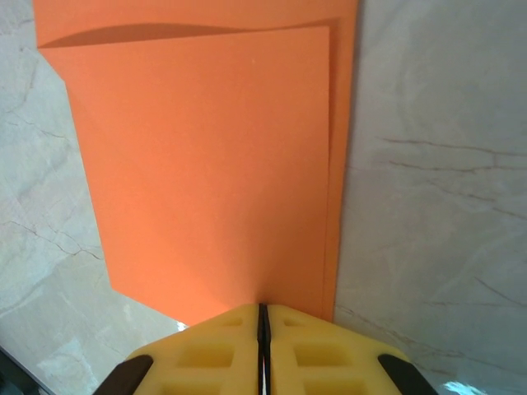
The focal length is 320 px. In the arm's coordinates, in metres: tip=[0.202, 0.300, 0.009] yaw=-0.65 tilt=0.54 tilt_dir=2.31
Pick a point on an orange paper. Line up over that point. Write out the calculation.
Orange paper: at (211, 104)
Going straight down, the gripper lands at: (266, 318)
Gap right in the picture ~ -0.014 m
Gap up in the picture ~ 0.058 m
Picture right, in the arm's axes = (cos(yaw), sin(yaw)) = (cos(-0.65), sin(-0.65)) = (0.796, -0.605)
Picture up, in the arm's axes = (-sin(yaw), cos(yaw)) = (0.605, 0.796)
Move = gap right * picture right + gap up * picture up = -0.014 * (0.796, -0.605) + 0.058 * (0.605, 0.796) = (0.024, 0.055) m
Target = tip + move = (0.202, 0.300) + (0.024, 0.055) = (0.226, 0.355) m
Length of the move = sqrt(0.024**2 + 0.055**2) = 0.060 m
Lined up before the move (within 0.02 m)? 0.060 >= 0.02, so no
